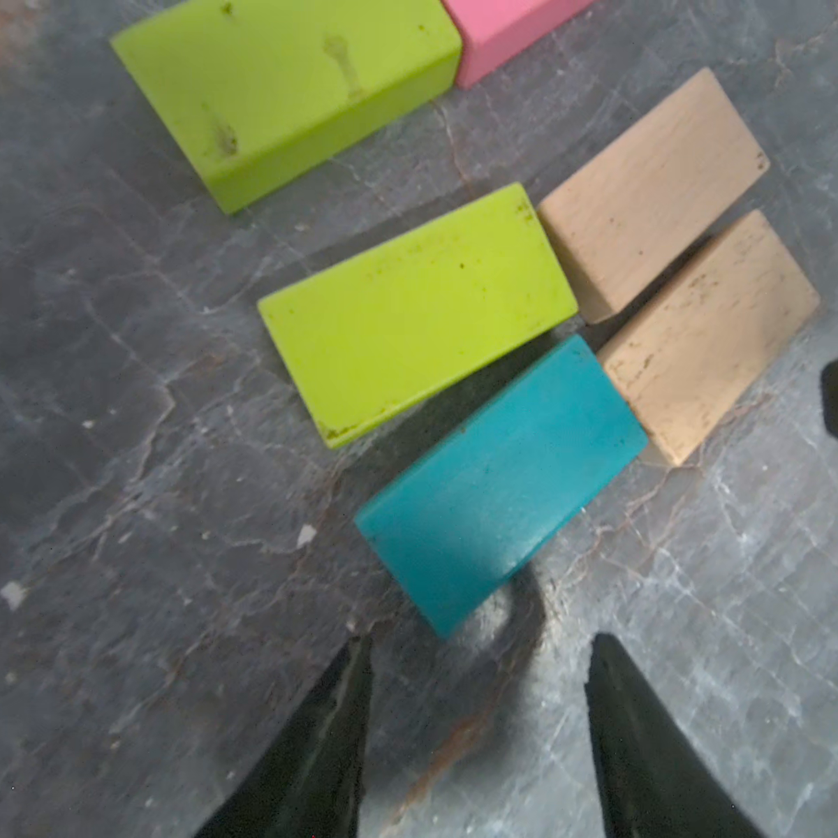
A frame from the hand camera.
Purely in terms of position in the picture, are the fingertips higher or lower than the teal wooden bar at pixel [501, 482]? lower
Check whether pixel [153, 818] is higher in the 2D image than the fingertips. no
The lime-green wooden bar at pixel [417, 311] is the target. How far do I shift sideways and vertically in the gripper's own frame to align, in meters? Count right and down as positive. -0.012, -0.061
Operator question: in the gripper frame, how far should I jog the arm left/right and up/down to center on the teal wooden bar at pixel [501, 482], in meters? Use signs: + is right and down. 0.005, -0.031
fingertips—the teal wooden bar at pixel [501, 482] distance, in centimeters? 3.6
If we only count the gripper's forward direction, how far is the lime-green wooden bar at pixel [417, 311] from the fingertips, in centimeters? 3.1
